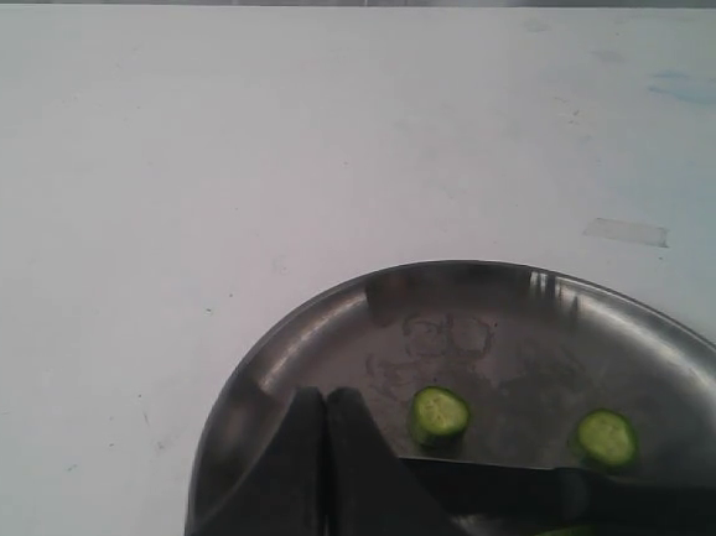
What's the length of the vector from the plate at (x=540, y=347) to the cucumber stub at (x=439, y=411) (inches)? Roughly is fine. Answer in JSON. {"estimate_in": 3}
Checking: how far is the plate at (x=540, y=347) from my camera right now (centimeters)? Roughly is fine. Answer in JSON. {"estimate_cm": 30}
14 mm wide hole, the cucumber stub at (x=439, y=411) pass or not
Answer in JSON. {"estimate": false}
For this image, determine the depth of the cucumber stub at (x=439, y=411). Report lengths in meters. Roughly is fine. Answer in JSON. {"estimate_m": 0.26}
